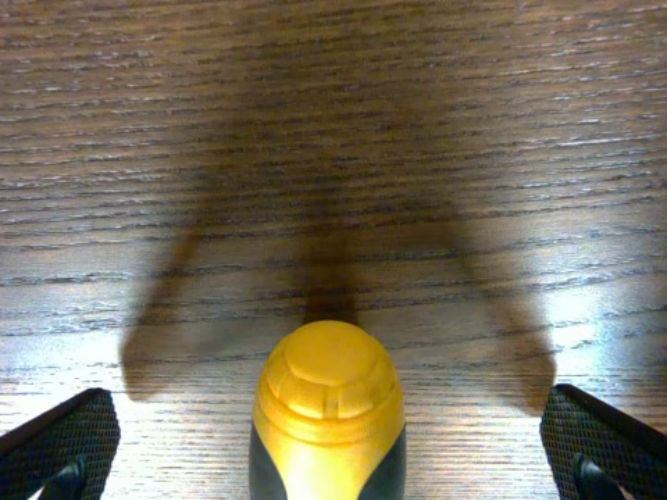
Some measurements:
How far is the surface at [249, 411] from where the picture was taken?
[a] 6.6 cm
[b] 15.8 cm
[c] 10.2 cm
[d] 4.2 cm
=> c
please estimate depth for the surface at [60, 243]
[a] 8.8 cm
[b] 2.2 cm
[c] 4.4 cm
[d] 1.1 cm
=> a
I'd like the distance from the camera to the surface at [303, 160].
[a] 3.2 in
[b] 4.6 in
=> a
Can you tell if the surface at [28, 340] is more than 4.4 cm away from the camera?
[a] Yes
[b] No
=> a
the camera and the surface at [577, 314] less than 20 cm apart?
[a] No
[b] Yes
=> b
